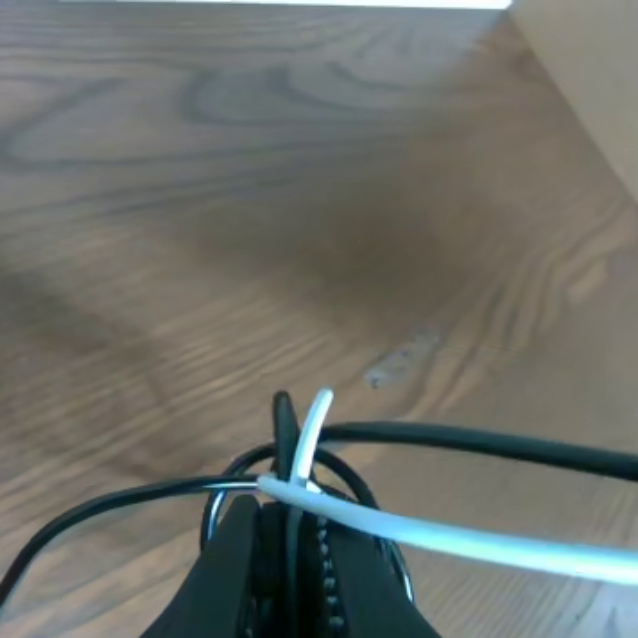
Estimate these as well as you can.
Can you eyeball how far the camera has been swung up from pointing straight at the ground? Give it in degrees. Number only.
42
